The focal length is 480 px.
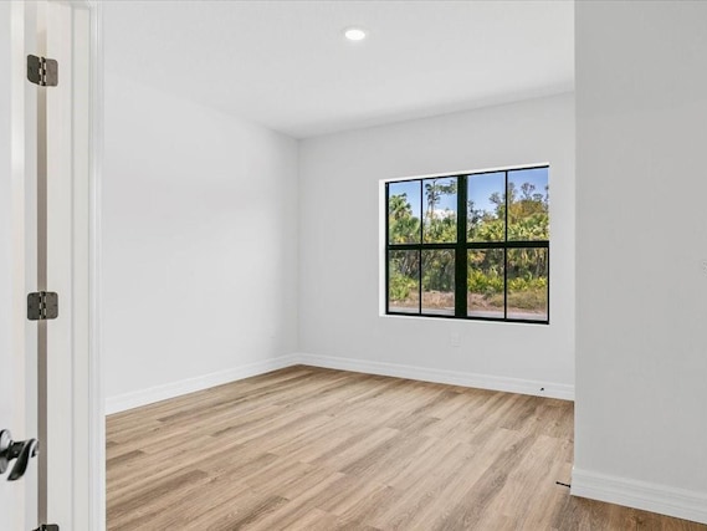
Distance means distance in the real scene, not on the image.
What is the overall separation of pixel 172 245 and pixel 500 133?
10.0 feet

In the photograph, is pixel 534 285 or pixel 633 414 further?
pixel 534 285

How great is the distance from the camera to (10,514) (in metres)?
0.88

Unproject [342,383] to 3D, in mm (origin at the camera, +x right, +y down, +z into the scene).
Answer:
(-106, 1133, 4610)

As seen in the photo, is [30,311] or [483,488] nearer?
[30,311]

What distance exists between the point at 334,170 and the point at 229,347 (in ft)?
7.14

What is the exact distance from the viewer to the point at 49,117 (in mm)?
1646

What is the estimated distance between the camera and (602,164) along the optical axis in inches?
90.3

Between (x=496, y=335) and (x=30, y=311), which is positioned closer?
(x=30, y=311)

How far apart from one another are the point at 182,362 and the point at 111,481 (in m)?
1.77

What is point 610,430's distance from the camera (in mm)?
2263

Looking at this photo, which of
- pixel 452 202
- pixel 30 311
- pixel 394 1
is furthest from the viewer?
pixel 452 202

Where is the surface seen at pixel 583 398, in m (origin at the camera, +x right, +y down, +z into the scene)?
(1.13, 0.65, 2.33)

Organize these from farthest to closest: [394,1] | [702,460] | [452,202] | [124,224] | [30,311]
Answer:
1. [452,202]
2. [124,224]
3. [394,1]
4. [702,460]
5. [30,311]

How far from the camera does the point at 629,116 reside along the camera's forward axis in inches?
88.0

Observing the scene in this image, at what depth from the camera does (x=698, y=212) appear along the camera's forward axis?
209 cm

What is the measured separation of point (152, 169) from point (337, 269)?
2130 mm

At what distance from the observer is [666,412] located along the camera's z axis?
214cm

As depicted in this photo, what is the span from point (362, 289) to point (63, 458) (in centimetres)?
365

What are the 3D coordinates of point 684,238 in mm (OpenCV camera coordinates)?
(1485, -123, 2118)

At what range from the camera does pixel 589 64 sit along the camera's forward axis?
7.62 feet

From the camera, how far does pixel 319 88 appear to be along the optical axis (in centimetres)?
397

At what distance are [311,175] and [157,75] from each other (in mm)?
2077
